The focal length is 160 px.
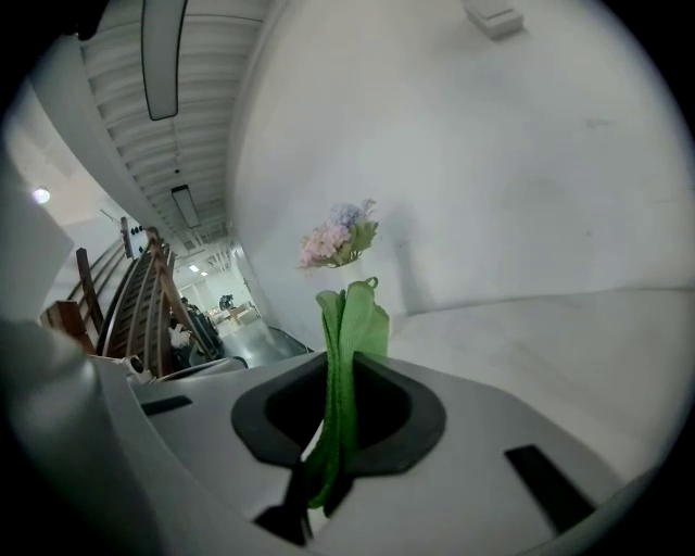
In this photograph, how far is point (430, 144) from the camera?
28.6 centimetres

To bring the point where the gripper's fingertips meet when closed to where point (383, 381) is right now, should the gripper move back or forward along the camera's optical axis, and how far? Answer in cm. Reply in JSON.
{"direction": "back", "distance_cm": 3.4}

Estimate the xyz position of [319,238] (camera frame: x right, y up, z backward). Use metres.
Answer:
(-0.042, 0.063, -0.290)

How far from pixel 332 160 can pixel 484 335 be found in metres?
0.644

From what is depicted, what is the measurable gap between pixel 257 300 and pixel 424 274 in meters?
3.137

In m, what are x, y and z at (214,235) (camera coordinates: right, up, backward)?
(-2.949, 0.878, -3.146)

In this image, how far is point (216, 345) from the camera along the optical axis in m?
2.661

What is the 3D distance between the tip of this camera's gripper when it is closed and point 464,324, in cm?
33.1

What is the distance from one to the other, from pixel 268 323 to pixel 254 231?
7.377 feet

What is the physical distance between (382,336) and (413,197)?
15.10 inches

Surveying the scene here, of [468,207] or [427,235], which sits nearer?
[468,207]

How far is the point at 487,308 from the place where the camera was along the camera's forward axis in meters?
0.297

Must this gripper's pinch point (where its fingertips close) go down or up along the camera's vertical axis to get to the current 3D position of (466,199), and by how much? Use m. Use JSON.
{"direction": "up", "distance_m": 0.213}

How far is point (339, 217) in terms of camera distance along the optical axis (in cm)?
28.0

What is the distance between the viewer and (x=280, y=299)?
172.2 cm

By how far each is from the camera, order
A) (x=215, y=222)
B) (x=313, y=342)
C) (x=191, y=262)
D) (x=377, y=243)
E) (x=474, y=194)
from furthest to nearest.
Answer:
(x=191, y=262)
(x=215, y=222)
(x=313, y=342)
(x=377, y=243)
(x=474, y=194)

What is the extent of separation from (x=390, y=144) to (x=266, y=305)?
9.086ft

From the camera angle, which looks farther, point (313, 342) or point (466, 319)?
point (313, 342)

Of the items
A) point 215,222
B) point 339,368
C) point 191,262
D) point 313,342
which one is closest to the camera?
point 339,368

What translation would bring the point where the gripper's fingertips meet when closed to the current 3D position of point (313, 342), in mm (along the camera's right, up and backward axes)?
(-289, -631, -1428)

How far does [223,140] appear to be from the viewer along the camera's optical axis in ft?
4.183

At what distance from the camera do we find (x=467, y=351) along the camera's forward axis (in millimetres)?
234

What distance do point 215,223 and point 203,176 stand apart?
1195 mm

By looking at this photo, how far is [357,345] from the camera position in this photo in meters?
0.105

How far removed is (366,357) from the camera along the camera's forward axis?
0.308 ft

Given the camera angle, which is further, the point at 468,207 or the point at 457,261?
the point at 457,261

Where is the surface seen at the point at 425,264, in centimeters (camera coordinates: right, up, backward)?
(22.7, 2.5, -42.8)
